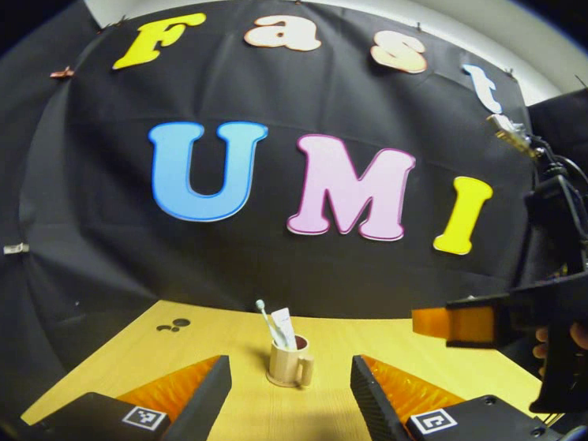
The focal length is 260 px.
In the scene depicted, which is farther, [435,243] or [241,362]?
[435,243]

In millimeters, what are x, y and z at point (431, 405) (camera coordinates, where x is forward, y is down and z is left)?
(68, 88, -61)

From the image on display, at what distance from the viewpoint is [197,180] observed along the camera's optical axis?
649 millimetres

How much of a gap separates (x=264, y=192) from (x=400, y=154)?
421 mm

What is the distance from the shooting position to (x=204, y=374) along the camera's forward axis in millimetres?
107

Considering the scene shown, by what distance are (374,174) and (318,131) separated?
0.694ft

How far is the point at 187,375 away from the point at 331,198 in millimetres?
635

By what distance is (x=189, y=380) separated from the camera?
0.320ft

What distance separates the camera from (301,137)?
2.202ft

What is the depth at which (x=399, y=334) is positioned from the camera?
2.169 feet

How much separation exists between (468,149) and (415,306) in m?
0.652

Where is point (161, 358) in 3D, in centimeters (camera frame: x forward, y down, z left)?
(41.3, 32.7, 29.0)

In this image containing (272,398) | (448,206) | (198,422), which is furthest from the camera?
(448,206)

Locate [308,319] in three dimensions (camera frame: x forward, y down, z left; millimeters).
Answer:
(729, 346, -47)

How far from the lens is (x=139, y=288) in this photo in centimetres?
66.6

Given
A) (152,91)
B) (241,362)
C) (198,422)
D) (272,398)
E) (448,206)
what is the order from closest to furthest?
(198,422) → (272,398) → (241,362) → (152,91) → (448,206)

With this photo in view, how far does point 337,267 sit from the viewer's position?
0.721m

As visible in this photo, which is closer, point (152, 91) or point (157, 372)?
point (157, 372)

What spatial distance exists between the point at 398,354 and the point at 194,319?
0.580m

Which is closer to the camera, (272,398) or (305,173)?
(272,398)

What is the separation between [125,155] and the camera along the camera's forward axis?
24.10 inches

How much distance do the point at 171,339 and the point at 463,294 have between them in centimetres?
97.8

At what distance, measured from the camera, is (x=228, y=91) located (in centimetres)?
63.2
